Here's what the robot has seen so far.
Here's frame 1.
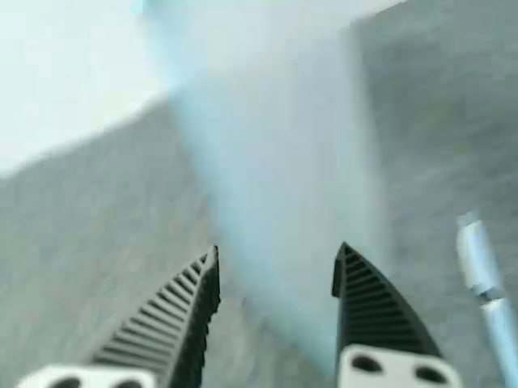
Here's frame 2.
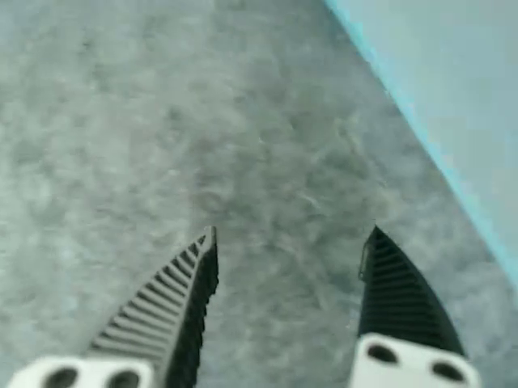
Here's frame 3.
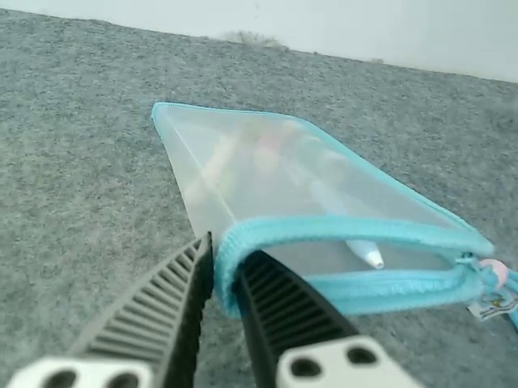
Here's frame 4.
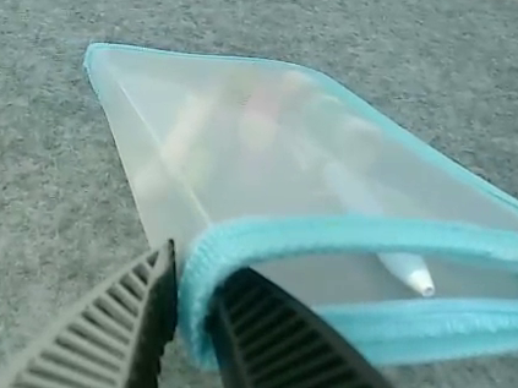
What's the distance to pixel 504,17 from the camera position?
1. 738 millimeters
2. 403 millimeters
2
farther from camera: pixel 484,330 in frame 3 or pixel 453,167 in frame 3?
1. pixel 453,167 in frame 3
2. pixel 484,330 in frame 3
1
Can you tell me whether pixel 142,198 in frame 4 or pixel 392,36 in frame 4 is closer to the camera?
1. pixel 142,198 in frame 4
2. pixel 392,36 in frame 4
1
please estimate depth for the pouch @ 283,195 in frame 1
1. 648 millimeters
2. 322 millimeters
2
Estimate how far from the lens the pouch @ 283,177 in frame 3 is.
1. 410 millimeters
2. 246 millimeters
2
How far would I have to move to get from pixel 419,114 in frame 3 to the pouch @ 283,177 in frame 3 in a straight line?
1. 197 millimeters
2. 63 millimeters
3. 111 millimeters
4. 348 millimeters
1
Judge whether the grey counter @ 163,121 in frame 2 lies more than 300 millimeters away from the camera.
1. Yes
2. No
2
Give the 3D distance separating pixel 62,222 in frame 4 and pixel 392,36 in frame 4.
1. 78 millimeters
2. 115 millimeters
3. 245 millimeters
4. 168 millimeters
3
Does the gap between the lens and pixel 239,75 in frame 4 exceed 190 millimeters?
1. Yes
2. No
1
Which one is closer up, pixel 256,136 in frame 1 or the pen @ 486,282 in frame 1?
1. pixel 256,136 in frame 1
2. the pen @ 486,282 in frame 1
2
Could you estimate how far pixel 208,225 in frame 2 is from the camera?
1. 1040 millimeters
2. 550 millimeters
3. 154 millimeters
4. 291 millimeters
3
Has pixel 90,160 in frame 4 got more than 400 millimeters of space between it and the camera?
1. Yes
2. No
2
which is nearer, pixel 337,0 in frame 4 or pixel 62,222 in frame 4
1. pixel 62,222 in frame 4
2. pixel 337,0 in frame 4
1
